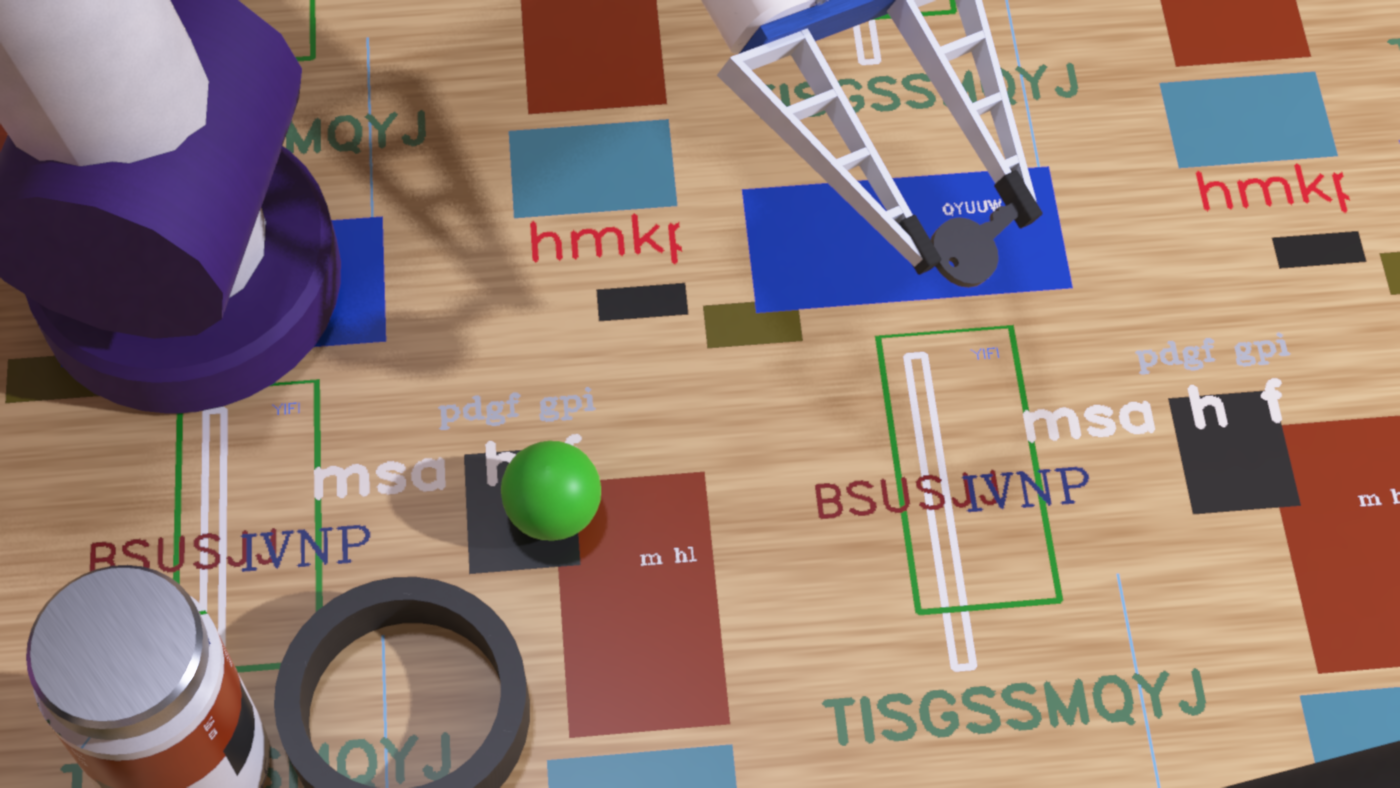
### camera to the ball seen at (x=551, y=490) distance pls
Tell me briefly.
87.5 cm or so.

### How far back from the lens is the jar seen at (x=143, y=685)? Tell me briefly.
74.3 cm or so.

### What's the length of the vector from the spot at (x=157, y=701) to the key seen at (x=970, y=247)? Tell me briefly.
Just about 32.3 cm.

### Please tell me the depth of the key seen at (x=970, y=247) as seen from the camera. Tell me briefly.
80.7 cm, roughly.

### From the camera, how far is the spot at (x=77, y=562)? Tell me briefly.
Approximately 90.1 cm.

